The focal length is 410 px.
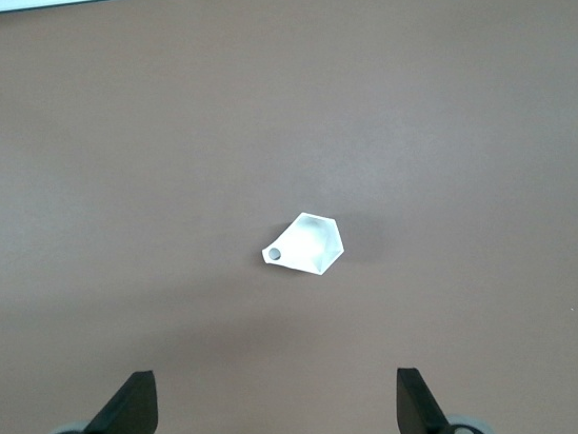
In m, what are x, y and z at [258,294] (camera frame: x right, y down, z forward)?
(-0.049, 0.124, 0.653)

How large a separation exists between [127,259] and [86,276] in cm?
7.3

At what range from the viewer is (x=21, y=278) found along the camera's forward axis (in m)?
0.668

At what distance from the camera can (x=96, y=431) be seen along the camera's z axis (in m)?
0.115

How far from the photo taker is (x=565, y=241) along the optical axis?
0.627 meters

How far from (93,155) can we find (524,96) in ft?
2.254

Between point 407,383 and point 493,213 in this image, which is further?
point 493,213

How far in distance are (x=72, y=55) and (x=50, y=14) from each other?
7.2 cm

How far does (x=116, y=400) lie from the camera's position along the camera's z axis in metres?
0.126

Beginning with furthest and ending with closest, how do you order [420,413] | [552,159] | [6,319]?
[6,319] → [552,159] → [420,413]

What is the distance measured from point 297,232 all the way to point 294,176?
0.315 feet

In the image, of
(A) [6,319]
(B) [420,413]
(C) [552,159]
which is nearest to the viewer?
(B) [420,413]

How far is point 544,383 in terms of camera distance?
2.075ft

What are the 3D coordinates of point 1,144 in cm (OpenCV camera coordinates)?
(-45.8, -11.5, 66.5)

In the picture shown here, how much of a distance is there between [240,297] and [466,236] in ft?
1.225

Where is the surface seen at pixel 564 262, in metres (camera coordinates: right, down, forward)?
(0.441, 0.073, 0.628)

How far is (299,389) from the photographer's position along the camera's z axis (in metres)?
0.654

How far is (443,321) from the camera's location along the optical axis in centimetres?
63.8

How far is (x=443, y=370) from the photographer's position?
0.640 meters

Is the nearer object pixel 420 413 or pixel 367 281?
pixel 420 413

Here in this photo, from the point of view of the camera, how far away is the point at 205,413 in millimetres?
664

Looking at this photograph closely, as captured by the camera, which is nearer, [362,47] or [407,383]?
[407,383]

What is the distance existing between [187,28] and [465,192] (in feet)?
1.660
